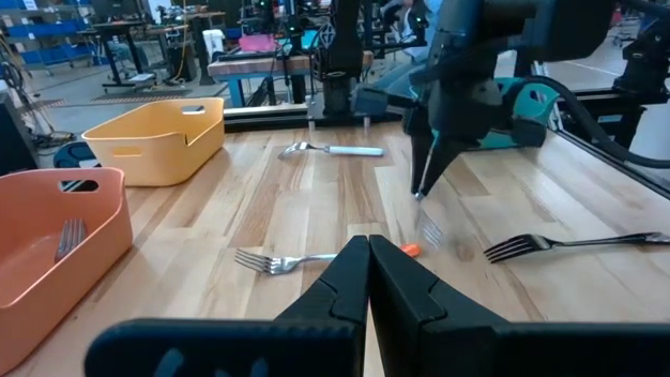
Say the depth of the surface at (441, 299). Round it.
6cm
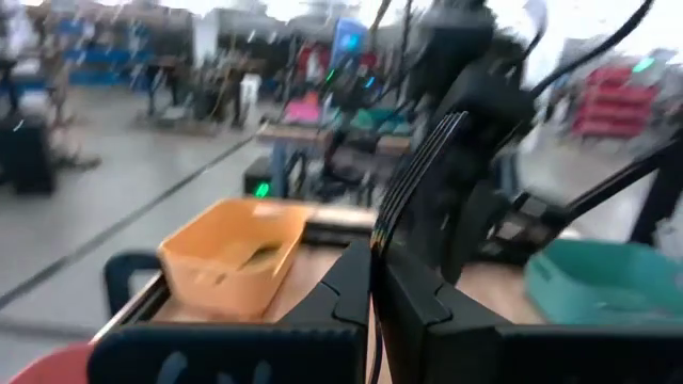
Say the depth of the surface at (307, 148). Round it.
158cm
